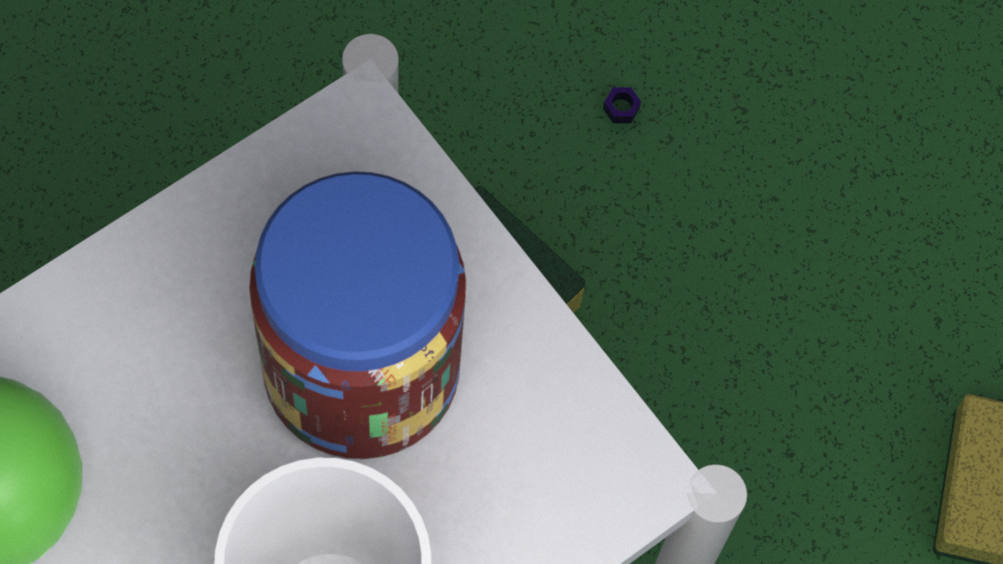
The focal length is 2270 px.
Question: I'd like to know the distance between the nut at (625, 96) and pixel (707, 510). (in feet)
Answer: 1.9 ft.

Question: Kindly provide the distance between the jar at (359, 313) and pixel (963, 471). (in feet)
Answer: 2.0 ft.

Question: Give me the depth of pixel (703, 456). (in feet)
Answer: 4.2 ft.

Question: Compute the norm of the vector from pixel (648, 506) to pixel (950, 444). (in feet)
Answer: 1.7 ft.

